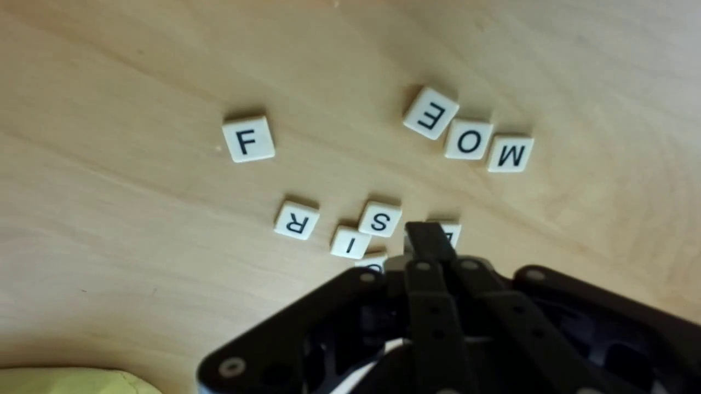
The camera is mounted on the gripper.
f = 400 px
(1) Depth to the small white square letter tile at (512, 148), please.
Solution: Looks like 19.1 cm.
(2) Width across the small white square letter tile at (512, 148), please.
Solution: Best guess: 2.0 cm.
